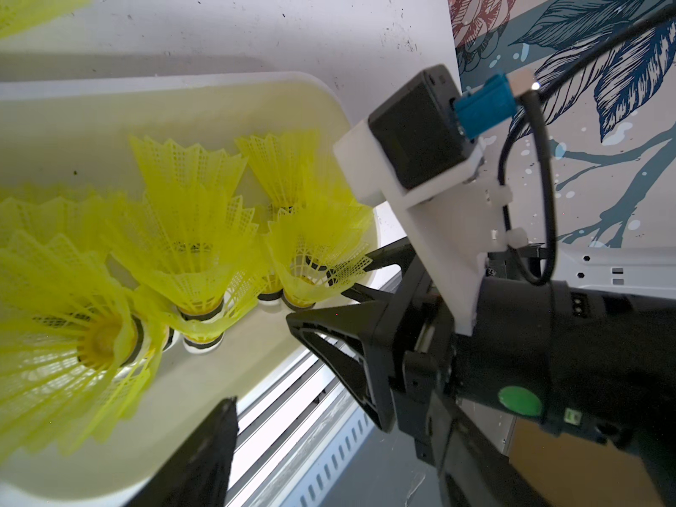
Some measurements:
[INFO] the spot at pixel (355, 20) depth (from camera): 13.3 inches
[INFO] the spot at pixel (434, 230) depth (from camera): 4.5 inches
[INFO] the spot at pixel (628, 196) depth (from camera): 20.7 inches
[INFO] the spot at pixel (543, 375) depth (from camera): 4.5 inches
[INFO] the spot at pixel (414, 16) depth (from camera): 17.1 inches
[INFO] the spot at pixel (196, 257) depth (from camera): 6.1 inches
